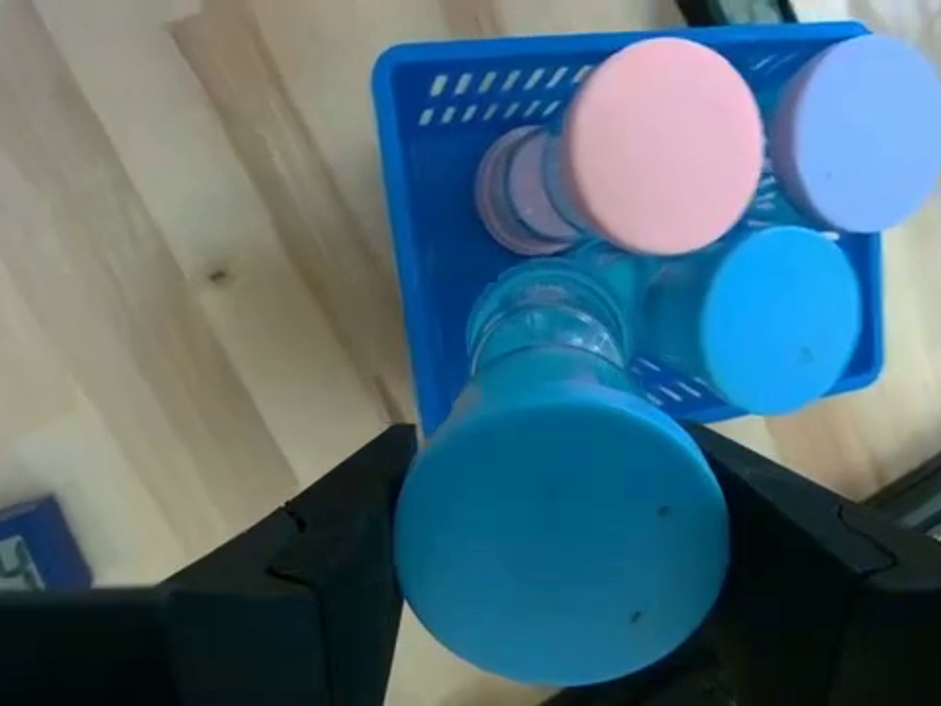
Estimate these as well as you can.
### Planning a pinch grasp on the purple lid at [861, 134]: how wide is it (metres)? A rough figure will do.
0.05 m

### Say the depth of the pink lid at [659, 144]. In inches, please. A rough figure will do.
5 in

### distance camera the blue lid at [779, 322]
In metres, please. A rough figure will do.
0.14 m

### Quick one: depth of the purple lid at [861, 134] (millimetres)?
142 mm

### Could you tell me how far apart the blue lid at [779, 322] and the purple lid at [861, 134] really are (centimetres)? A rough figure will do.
5 cm

